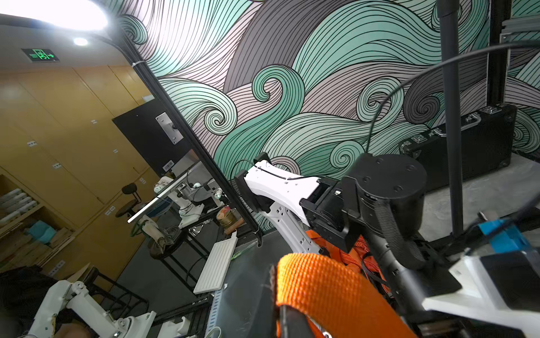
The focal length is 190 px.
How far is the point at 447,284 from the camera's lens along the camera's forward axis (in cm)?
16.2

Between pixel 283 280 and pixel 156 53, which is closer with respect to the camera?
pixel 283 280

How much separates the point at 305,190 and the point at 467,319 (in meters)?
0.204

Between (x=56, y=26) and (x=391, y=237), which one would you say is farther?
(x=56, y=26)

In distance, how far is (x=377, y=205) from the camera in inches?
6.92

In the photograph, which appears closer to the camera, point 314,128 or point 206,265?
point 314,128

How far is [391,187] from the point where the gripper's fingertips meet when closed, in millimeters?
134

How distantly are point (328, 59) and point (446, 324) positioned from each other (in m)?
0.631

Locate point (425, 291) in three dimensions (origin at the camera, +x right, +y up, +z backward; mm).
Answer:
(131, -101, -165)

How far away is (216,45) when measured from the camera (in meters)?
0.566

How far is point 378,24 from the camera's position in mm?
569

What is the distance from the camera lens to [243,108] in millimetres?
653

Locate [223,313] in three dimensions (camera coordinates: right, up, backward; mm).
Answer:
(-191, -504, -696)

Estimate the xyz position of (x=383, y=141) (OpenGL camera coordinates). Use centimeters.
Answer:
(42.5, 9.2, -74.1)

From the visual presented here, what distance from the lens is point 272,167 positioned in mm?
392

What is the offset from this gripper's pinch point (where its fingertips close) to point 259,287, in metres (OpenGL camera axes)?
(-0.059, -0.372, -0.617)

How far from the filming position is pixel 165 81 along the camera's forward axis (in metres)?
0.602

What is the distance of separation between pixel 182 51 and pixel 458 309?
2.385ft

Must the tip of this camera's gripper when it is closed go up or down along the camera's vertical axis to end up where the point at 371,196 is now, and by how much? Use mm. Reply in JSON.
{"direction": "up", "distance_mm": 25}

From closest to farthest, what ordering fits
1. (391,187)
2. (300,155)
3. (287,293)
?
(287,293), (391,187), (300,155)

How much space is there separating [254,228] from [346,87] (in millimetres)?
658

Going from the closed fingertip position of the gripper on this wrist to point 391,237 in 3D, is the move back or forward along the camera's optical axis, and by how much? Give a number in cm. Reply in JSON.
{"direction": "forward", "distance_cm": 8.6}

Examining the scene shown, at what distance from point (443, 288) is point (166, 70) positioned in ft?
2.442

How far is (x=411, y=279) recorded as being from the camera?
17.6cm

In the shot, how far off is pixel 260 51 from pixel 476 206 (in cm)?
80.8

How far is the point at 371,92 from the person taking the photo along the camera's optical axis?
2.152 ft

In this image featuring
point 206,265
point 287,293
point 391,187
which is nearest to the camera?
point 287,293
